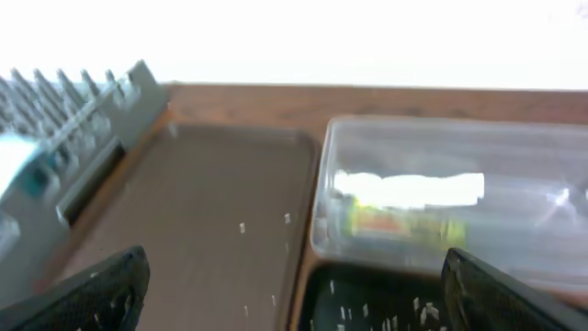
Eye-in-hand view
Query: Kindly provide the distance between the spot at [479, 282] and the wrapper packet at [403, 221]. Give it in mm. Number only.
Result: 284
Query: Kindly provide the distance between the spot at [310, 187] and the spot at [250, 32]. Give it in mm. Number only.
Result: 322
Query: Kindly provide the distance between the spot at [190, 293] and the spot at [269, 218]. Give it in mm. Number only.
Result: 127
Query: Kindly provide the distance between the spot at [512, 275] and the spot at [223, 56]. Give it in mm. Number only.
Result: 569
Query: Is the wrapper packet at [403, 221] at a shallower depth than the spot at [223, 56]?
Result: Yep.
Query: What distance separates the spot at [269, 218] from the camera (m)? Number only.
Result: 0.390
